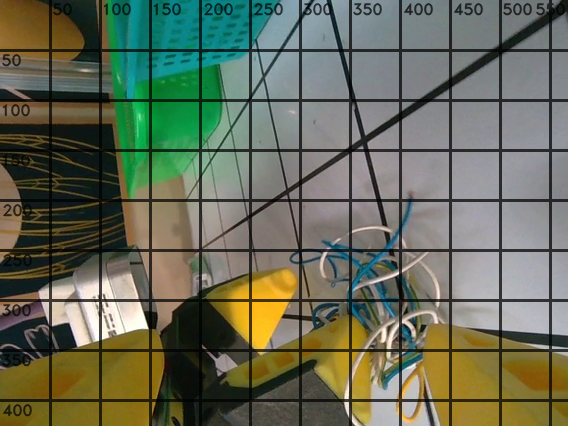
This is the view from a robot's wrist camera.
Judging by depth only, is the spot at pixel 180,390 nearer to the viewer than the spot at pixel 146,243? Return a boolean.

true

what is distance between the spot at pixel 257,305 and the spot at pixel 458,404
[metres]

0.179 m

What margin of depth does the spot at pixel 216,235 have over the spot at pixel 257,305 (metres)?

0.242 m

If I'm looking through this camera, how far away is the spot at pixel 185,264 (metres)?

0.704 m

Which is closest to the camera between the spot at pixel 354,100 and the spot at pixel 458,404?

the spot at pixel 458,404

